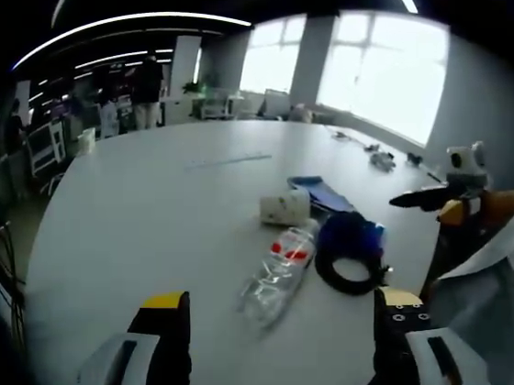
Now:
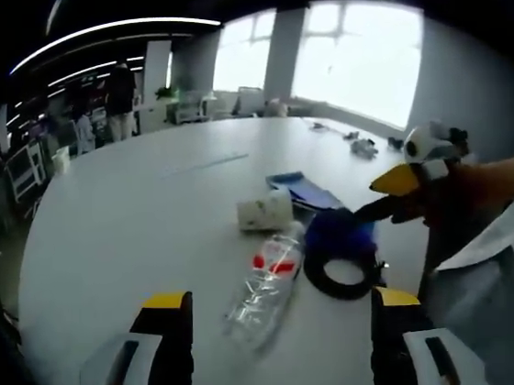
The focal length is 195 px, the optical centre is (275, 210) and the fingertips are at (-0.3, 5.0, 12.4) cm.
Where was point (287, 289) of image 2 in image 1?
[298, 275]
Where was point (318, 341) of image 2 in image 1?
[322, 328]
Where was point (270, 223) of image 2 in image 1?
[288, 218]
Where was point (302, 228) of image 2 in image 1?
[317, 226]
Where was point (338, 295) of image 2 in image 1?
[344, 290]
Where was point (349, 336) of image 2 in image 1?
[350, 328]
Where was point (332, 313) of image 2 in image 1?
[338, 304]
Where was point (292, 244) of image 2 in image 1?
[307, 237]
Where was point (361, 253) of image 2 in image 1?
[369, 255]
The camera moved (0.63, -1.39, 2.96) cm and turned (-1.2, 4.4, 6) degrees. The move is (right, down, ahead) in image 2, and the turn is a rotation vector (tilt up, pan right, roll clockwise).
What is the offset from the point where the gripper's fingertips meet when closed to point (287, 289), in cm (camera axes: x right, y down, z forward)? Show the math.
In image 1: (298, 275)
Lens distortion: too large to triangulate
Estimated depth ≈ 19.2 cm
Right of the camera ≈ 1.2 cm
Down from the camera ≈ 8.3 cm
Offset = (right, down, depth) - fingertips = (1.2, 8.3, 19.2) - (-0.3, 5.0, 12.4) = (1.5, 3.3, 6.8) cm
If I closed now, would that point be between the fingertips? no
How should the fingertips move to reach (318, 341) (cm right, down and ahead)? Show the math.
In image 1: (322, 328)
Lens distortion: too large to triangulate
Estimated depth ≈ 17.9 cm
Right of the camera ≈ 4.8 cm
Down from the camera ≈ 14.7 cm
Offset = (right, down, depth) - fingertips = (4.8, 14.7, 17.9) - (-0.3, 5.0, 12.4) = (5.1, 9.7, 5.5) cm
If I closed now, would that point be between the fingertips? no
